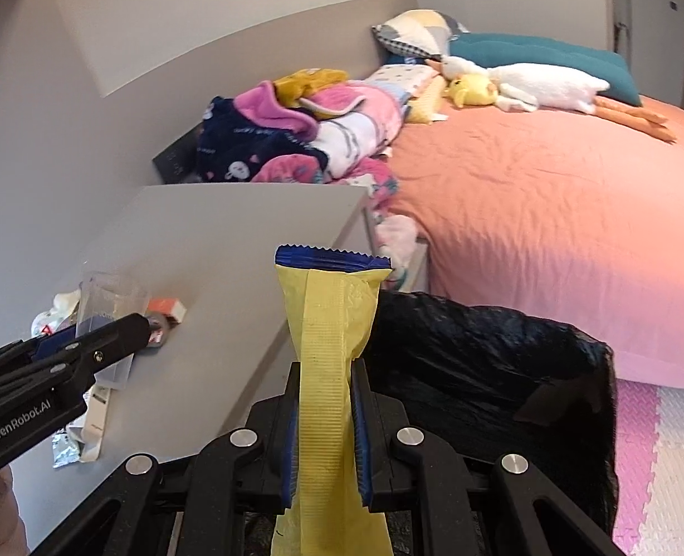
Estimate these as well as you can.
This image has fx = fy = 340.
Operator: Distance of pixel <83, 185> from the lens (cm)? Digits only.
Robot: 49
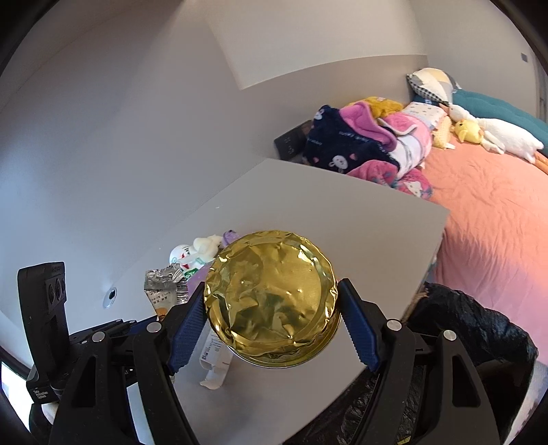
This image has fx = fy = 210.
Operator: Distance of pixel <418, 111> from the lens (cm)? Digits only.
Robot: 95
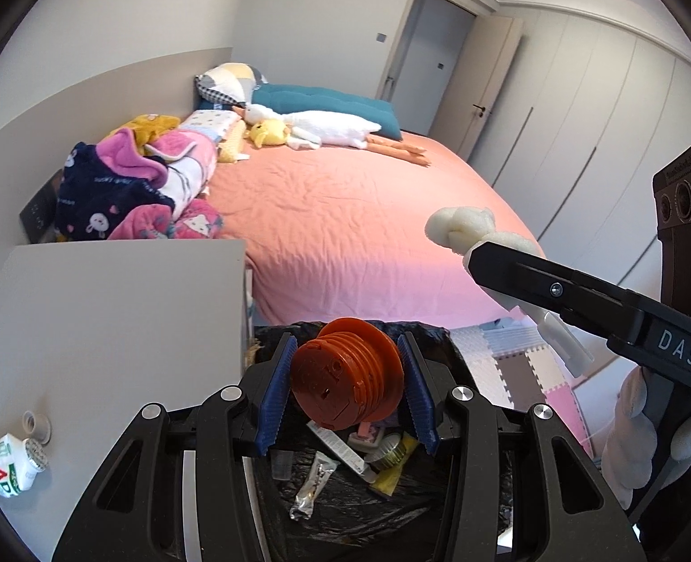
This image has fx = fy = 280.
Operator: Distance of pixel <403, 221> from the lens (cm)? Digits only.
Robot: 102
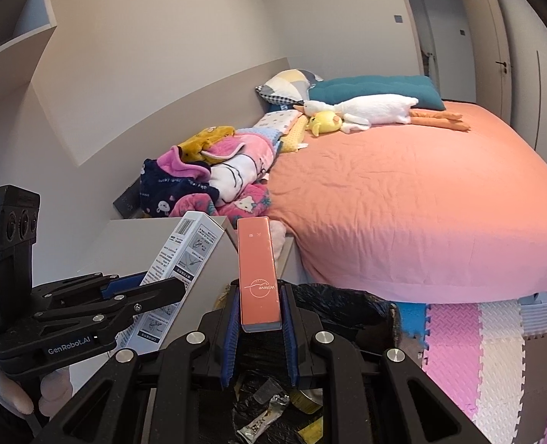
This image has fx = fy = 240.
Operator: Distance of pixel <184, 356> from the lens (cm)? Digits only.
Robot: 6
